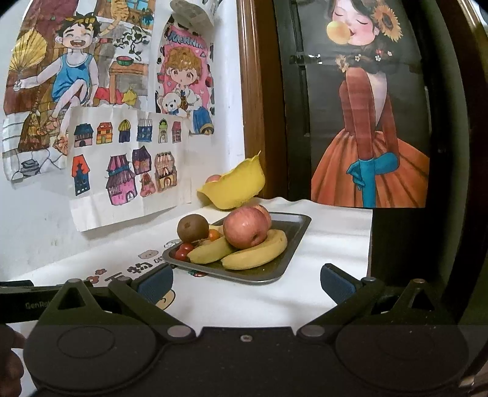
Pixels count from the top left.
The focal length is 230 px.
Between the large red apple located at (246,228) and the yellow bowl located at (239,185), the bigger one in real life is the yellow bowl.
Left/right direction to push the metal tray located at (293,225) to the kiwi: left.
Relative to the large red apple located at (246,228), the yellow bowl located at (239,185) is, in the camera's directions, 2 centimeters to the left, 9 centimeters up and 27 centimeters forward.
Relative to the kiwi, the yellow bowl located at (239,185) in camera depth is farther.
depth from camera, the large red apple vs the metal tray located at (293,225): closer
